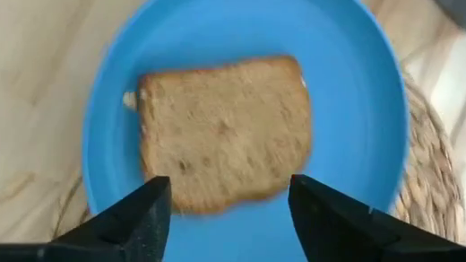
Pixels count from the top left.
Operator: What's the approach-axis offset to the plate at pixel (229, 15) from the fingertips?
Robot: For the fingertips to be even with the plate, the arm must advance 3 inches.
Operator: Is the closest approach of the TCP's axis to the plate within 1 inch?
Robot: No
